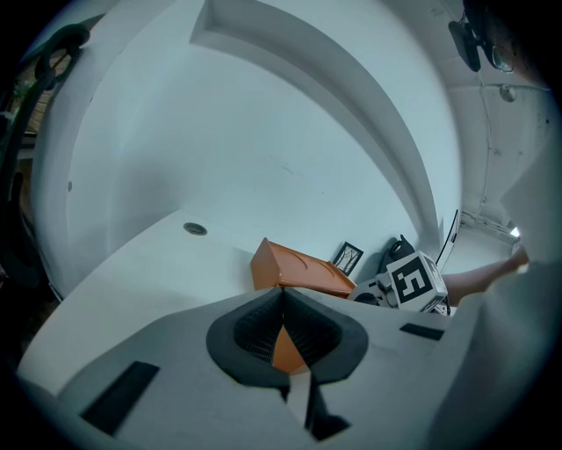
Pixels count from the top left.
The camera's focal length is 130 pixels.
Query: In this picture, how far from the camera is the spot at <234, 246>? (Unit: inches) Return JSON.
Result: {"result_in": 16.5}
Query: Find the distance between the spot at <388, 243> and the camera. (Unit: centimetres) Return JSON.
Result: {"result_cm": 88.8}
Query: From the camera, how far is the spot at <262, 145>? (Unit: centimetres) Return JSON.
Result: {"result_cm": 43.4}
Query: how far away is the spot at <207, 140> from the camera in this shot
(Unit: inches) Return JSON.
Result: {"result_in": 14.7}
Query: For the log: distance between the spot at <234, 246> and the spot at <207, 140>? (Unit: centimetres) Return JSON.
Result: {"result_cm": 37.7}
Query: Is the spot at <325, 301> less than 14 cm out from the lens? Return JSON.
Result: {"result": true}
